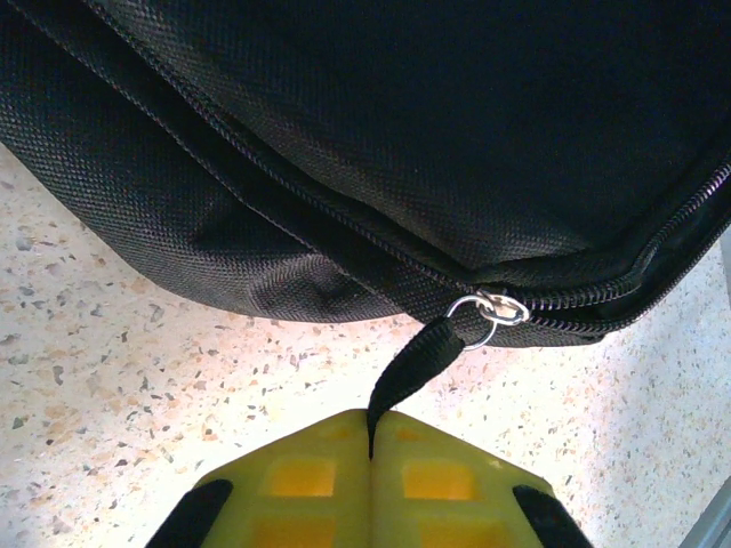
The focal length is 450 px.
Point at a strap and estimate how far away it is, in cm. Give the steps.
Location: (435, 347)
Edges: (367, 426), (452, 325)
Size in the image = √((452 - 367)² + (426 - 325)²) = 132 px
Real size ≈ 2.6 cm
Distance from the camera = focal length × real size / size in the image = 450 × 2.6 / 132 = 8.9 cm
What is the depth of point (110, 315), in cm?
11.8
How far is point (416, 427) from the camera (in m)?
0.081
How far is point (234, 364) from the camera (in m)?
0.134
